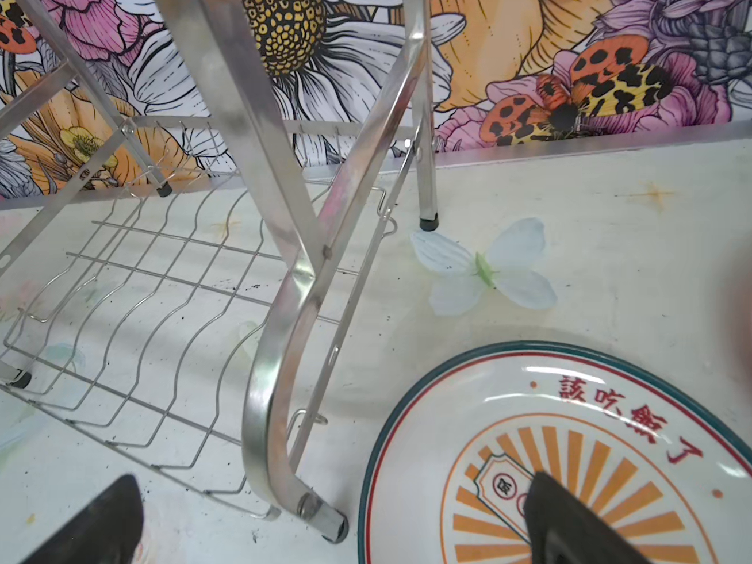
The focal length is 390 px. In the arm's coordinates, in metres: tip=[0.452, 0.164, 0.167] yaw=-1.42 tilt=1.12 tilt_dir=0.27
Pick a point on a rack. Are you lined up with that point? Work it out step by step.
Rack: pixel (168, 404)
Where the gripper would land if it went straight down: (393, 542)
Gap right in the image: about -0.166 m
Gap up in the image: about 0.089 m
Image right, in the arm's axes = (cos(yaw), sin(yaw)) = (cos(-1.42), sin(-1.42)) = (0.150, -0.989)
Image up, in the arm's axes = (-sin(yaw), cos(yaw)) = (0.989, 0.150)
Move = gap right * image right + gap up * image up = -0.166 * (0.150, -0.989) + 0.089 * (0.989, 0.150) = (0.063, 0.178) m
Target = tip + move = (0.452, 0.164) + (0.063, 0.178) = (0.515, 0.342) m
Distance to move = sqrt(0.063^2 + 0.178^2) = 0.189 m
Lined up (within 0.02 m)? 0.189 >= 0.02, so no
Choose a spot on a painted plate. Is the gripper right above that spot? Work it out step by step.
Painted plate: pixel (517, 409)
Where the gripper would land if it went straight down: (393, 542)
Gap right in the image: about 0.080 m
Gap up in the image: about 0.063 m
Image right, in the arm's axes = (cos(yaw), sin(yaw)) = (cos(-1.42), sin(-1.42)) = (0.150, -0.989)
Image up, in the arm's axes = (-sin(yaw), cos(yaw)) = (0.989, 0.150)
Move = gap right * image right + gap up * image up = 0.080 * (0.150, -0.989) + 0.063 * (0.989, 0.150) = (0.074, -0.070) m
Target = tip + move = (0.452, 0.164) + (0.074, -0.070) = (0.526, 0.094) m
Distance to move = sqrt(0.074^2 + (-0.070)^2) = 0.102 m
Lined up (within 0.02 m)? 0.102 >= 0.02, so no
